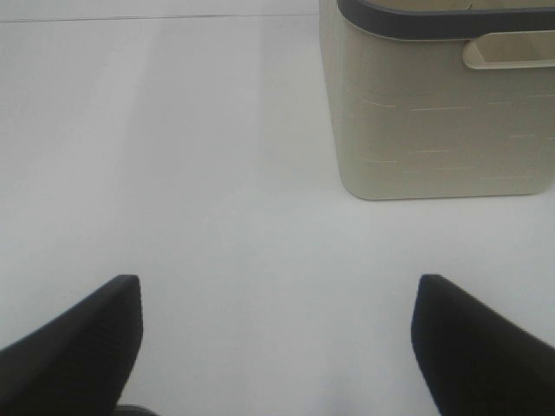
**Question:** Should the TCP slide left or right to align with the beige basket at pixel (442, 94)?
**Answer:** Pretty sure it's right.

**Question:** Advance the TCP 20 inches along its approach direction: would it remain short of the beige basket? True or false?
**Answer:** false

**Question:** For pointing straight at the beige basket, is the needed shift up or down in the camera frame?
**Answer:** Move up in the image.

